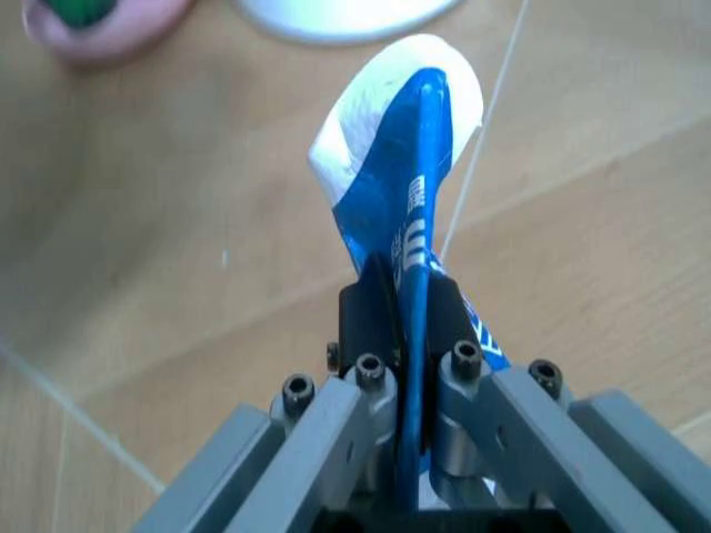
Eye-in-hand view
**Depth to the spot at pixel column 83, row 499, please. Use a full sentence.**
The spot at pixel column 83, row 499 sits 229 mm from the camera.

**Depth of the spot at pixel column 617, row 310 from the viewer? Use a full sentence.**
The camera is separated from the spot at pixel column 617, row 310 by 234 mm.

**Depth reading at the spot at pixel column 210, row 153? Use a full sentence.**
The range from the camera to the spot at pixel column 210, row 153 is 339 mm.

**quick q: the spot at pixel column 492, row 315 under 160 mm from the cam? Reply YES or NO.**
NO

